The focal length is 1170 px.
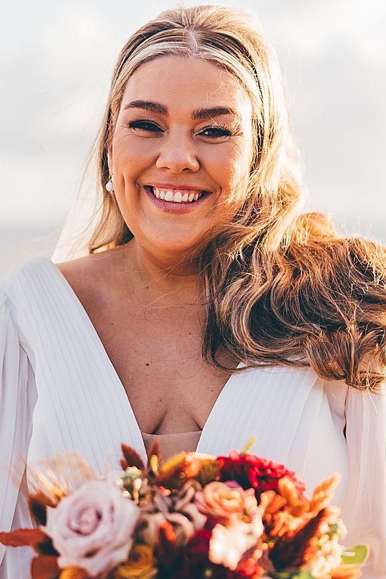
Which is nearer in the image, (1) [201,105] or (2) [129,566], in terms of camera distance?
(2) [129,566]

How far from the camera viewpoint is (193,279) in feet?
9.88

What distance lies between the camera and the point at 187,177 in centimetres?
278

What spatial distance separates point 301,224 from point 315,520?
3.95ft

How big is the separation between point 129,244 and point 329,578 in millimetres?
1336

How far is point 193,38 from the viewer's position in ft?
9.38

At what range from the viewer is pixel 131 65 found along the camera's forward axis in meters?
2.92

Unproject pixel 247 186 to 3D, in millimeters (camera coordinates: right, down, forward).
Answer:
(130, -244, 2871)

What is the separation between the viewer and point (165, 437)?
2710 millimetres

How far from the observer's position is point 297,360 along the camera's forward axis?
2.74 meters

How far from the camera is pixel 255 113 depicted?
9.44ft

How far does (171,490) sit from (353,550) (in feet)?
1.36

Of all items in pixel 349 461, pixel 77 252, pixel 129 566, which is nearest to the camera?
pixel 129 566

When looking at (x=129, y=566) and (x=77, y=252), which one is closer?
(x=129, y=566)

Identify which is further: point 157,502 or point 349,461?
point 349,461

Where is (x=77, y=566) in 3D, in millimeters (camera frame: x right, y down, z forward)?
(-186, 447, 1853)

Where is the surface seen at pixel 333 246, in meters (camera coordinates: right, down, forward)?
(0.35, -0.11, 2.98)

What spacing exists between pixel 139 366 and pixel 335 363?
495 mm

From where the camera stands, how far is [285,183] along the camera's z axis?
9.96 ft

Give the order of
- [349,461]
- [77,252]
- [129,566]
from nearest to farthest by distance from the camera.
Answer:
[129,566] < [349,461] < [77,252]

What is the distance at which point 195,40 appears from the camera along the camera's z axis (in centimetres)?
286

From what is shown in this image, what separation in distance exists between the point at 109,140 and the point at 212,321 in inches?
22.3

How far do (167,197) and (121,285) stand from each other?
34 centimetres
